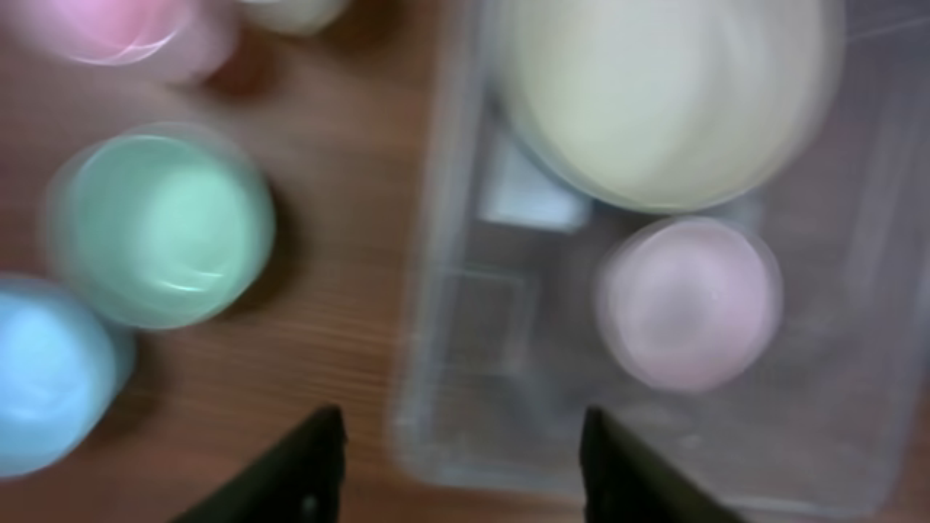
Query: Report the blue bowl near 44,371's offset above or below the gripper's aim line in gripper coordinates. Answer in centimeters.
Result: The up/down offset of the blue bowl near 44,371 from the tool axis, in gripper coordinates, is 14.7 centimeters down.
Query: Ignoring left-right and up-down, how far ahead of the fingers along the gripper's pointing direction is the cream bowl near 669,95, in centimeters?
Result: About 27.5 centimeters.
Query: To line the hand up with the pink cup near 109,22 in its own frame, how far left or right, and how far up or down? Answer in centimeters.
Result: In gripper coordinates, pointing the fingers straight at the pink cup near 109,22 calls for a shift of 20.2 centimeters to the left and 7.8 centimeters up.
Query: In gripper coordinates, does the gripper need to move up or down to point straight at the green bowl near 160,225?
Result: In the end effector's frame, the vertical direction toward the green bowl near 160,225 is down.
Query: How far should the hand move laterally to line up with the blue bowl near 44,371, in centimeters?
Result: Estimate: 30.5 centimeters to the left.
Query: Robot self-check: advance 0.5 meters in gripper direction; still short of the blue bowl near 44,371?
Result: no
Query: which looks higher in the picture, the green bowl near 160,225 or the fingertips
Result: The green bowl near 160,225 is higher in the picture.
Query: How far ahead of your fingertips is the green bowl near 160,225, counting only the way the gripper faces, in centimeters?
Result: About 23.8 centimeters.
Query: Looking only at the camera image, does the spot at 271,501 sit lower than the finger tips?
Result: Yes.
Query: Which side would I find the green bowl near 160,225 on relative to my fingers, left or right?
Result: I'm going with left.
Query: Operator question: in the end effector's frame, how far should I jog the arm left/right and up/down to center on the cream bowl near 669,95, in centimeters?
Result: Move the gripper 14.2 centimeters to the right and 3.3 centimeters up.
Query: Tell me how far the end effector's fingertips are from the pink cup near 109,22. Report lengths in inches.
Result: 12.4 inches away.
